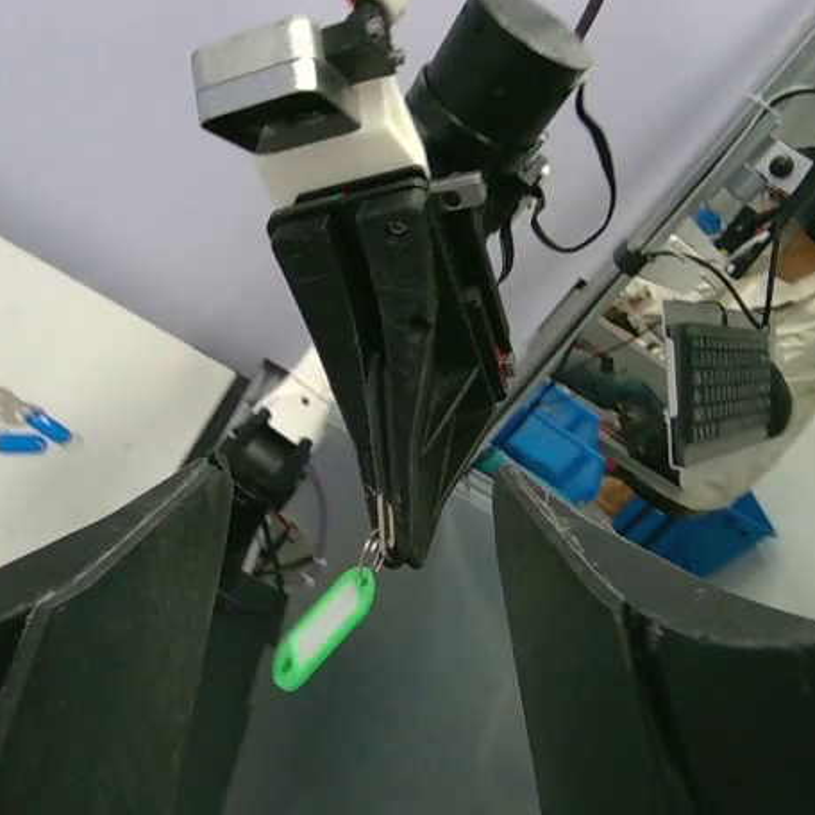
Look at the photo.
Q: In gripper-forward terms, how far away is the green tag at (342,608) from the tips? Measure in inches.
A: about 0.3in
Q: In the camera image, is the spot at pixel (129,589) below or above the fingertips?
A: below
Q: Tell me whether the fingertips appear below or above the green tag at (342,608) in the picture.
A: above
